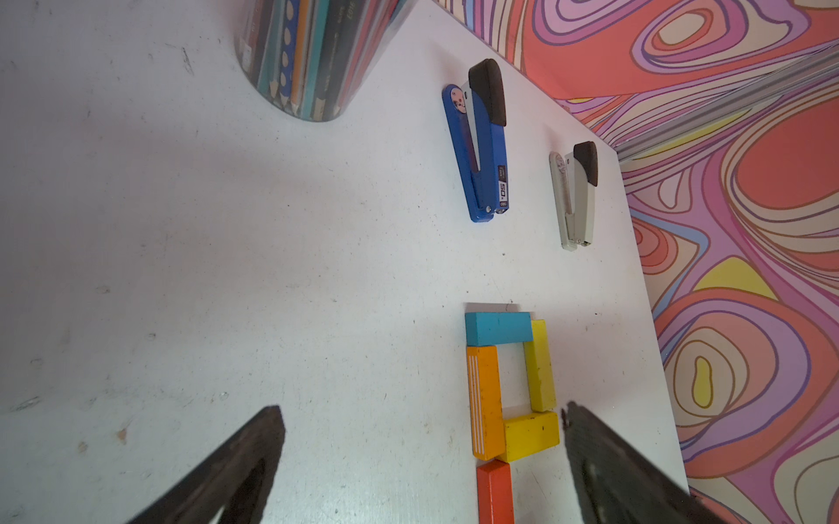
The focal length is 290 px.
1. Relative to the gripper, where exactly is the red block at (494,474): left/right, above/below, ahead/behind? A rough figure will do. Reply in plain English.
About 6 centimetres to the right, 18 centimetres down and 8 centimetres forward.
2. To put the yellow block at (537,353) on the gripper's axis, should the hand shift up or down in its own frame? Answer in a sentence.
In the end effector's frame, the vertical direction toward the yellow block at (537,353) is down.
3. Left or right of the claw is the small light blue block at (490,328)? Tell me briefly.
Going by the photo, right.
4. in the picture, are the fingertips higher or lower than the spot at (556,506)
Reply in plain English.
In the picture, the fingertips appear higher than the spot at (556,506).
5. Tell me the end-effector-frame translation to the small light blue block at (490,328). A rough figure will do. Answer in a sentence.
The fingertips will meet the small light blue block at (490,328) after a gripper-frame move of 7 centimetres to the right, 9 centimetres down and 16 centimetres forward.
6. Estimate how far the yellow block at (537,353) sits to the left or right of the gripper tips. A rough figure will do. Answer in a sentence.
I'd say 13 centimetres to the right.
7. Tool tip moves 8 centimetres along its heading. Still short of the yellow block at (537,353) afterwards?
Yes.
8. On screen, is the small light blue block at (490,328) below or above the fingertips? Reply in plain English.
In the picture, the small light blue block at (490,328) is above the fingertips.
